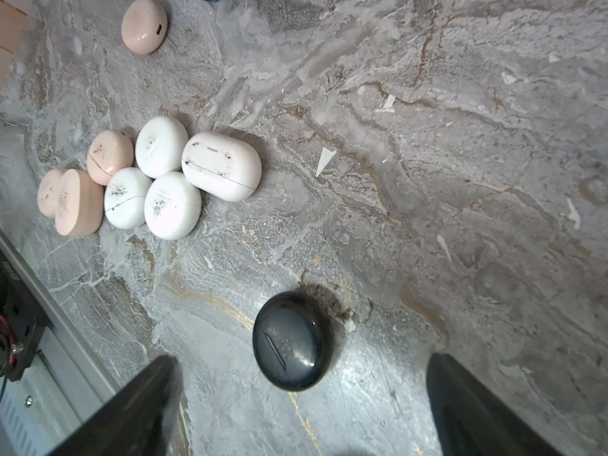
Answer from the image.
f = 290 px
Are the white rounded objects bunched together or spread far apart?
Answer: They are bunched together.
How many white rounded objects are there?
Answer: Four
From where this photo was taken, how far away is the black case located at (292, 340)? (Unit: millimetres) Answer in JSON.
Answer: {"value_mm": 160}
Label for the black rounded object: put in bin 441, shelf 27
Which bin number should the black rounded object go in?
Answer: Bin 441
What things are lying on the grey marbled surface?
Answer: Black, white and pink rounded objects, and small white scraps
Set the gripper width for the black case located at (292, 340): how wide is it? (Unit: millimetres) Answer in JSON.
Answer: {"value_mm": 47}
